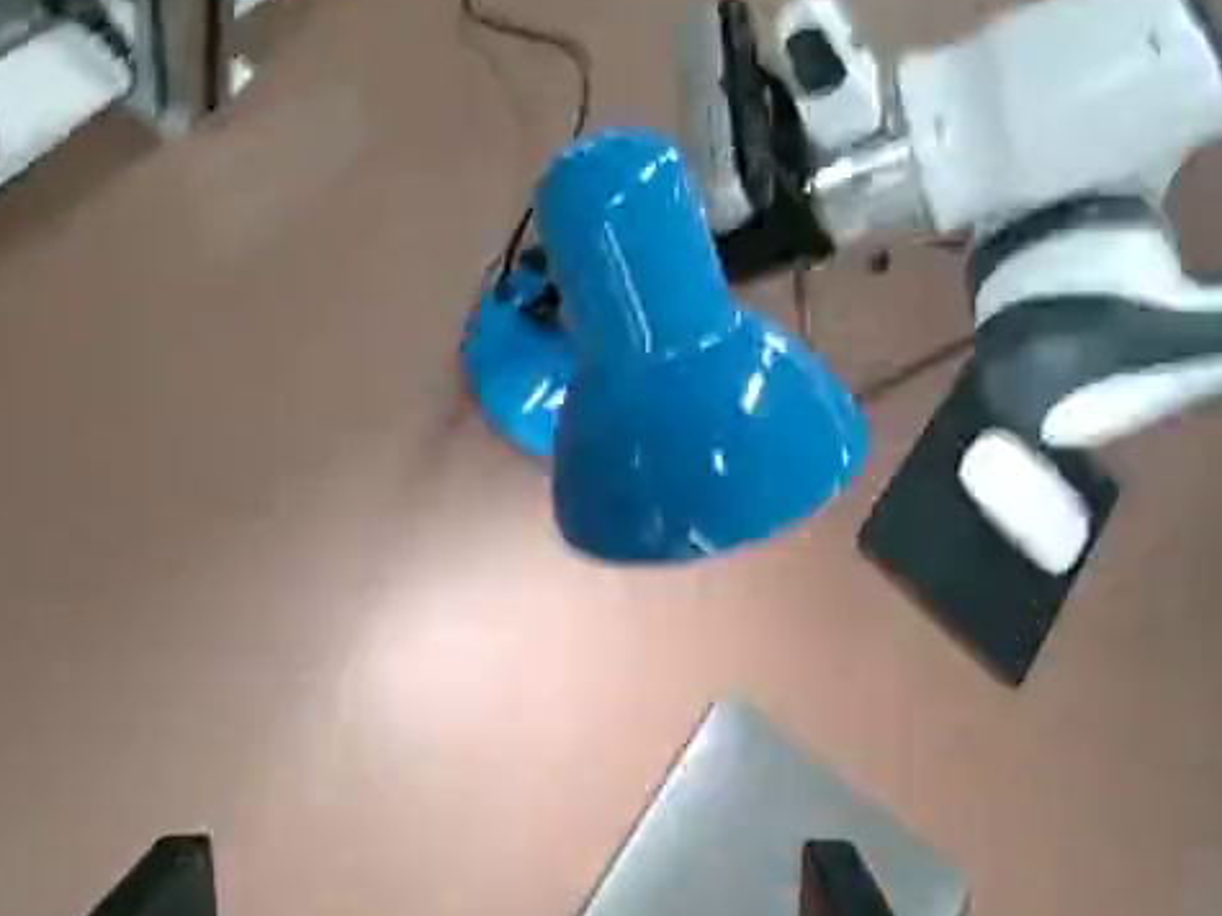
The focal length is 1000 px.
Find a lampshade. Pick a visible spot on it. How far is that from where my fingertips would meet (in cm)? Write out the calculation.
Where the fingertips would meet: at (515, 855), depth ≈ 15.6 cm
Lampshade: at (708, 433), depth ≈ 30.1 cm
Forward = object depth − fingertip depth = 30.1 − 15.6 = 14.5 cm
Right of the fingertips ≈ 5.0 cm
Down from the fingertips ≈ -8.0 cm
Distance = √(forward² + right² + down²) = √(14.5² + 5.0² + (-8.0)²) = 17.3 cm
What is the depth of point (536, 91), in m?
0.680
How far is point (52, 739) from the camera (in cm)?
50.0
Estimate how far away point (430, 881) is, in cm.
54.2
